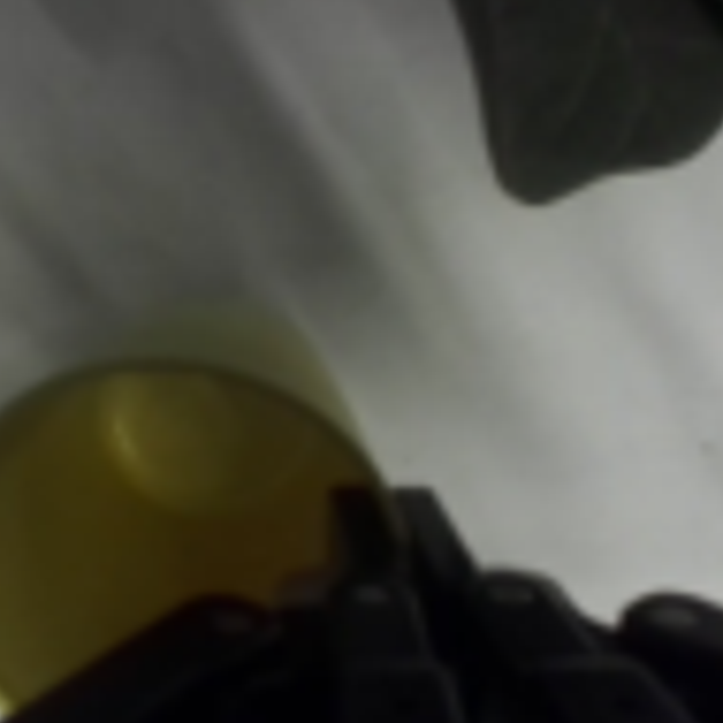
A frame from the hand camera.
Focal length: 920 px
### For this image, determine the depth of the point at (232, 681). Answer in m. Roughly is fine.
Around 0.10 meters.

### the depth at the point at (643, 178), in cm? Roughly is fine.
Around 24 centimeters.

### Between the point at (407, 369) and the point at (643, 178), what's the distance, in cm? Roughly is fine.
Around 7 centimeters.

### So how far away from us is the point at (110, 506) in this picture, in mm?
Around 200 millimeters.

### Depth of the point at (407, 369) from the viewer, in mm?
Around 238 millimeters.

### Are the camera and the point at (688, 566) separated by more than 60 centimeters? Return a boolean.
False

